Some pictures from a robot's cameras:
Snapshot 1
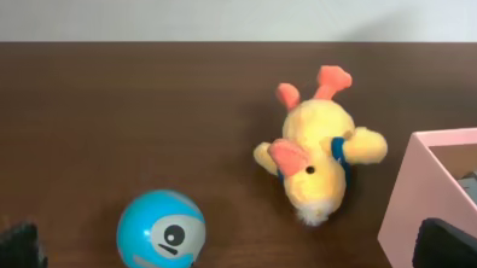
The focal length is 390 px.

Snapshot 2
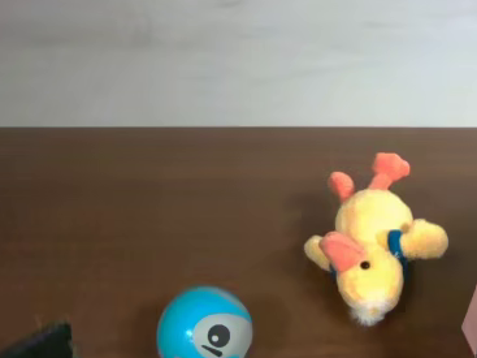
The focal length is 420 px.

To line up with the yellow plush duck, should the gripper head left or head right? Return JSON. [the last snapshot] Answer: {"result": "right"}
